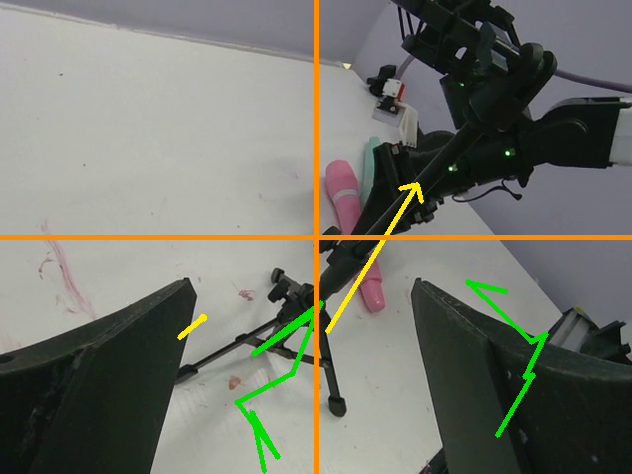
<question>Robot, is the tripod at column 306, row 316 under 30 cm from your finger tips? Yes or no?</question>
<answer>Yes</answer>
